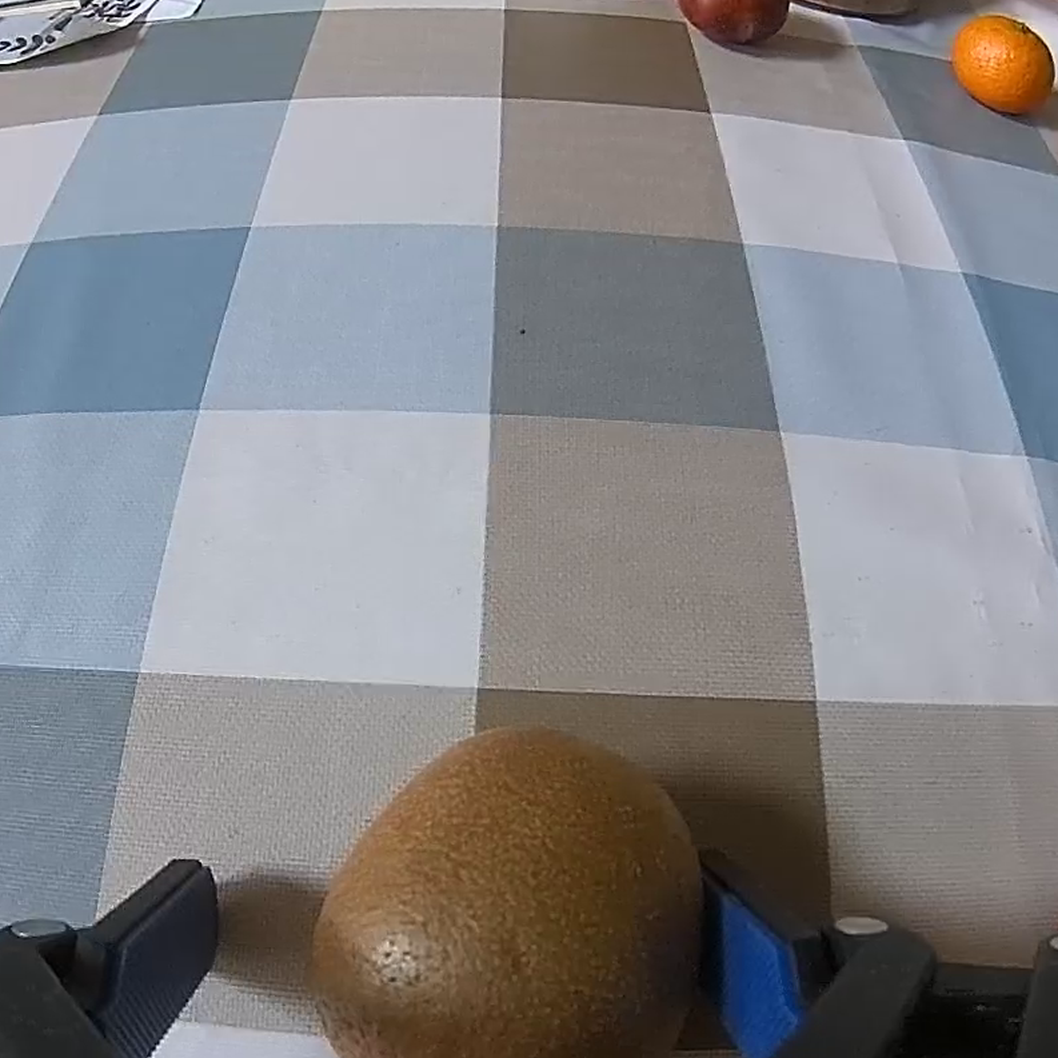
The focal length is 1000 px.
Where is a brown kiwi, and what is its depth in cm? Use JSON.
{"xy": [504, 955], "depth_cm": 11.2}
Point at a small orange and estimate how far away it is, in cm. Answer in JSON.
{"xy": [1002, 64], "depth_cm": 26.0}
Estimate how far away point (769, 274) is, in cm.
23.3
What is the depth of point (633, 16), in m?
0.298
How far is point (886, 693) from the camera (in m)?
0.181
